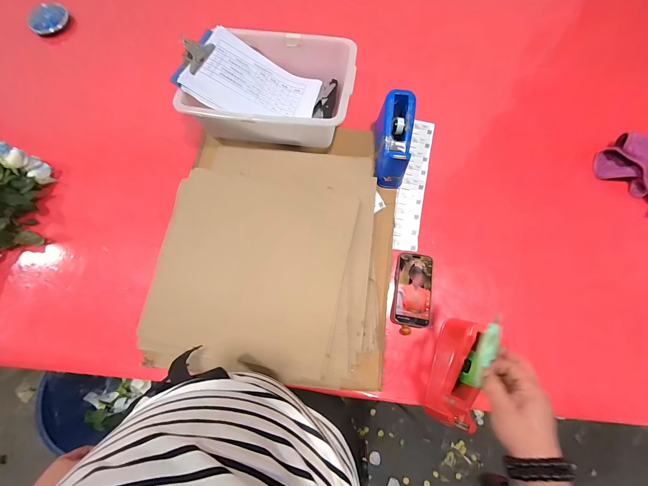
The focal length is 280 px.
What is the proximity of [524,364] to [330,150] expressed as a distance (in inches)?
23.87

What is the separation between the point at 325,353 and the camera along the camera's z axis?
1.888 ft

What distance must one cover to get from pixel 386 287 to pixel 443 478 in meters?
1.128

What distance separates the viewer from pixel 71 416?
39.86 inches

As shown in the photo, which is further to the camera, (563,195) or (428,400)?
(563,195)

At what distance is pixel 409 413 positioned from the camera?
126.4cm

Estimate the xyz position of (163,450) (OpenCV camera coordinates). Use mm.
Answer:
(-139, 180, 245)

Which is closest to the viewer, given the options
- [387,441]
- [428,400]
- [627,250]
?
[428,400]

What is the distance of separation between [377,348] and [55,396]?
119.2 cm

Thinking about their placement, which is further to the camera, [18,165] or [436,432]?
[436,432]

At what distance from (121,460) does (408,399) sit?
0.521 metres

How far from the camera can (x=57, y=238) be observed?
0.735m

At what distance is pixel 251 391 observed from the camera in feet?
1.165

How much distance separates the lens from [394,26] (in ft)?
4.161

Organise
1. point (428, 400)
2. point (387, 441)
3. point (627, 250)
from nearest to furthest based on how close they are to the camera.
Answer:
point (428, 400) → point (627, 250) → point (387, 441)

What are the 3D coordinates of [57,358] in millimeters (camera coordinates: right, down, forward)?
(-637, 277, 675)

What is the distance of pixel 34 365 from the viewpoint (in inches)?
26.24

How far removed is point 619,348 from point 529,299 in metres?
0.205

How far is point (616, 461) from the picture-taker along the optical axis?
1.220 metres

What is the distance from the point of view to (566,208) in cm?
71.6

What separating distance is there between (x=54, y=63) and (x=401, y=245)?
48.63 inches

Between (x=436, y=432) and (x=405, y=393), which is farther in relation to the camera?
(x=436, y=432)

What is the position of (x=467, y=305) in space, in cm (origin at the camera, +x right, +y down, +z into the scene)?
(33.2, 14.5, 65.6)
